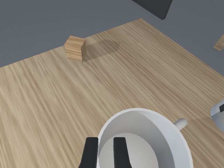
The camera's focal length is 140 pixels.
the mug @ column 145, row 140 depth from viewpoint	21.6 cm
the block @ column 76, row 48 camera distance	27.8 cm
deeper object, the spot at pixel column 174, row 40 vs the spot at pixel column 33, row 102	the spot at pixel column 174, row 40
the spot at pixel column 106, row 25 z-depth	151.5 cm
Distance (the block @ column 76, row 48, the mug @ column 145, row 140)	20.7 cm
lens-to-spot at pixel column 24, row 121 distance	22.1 cm
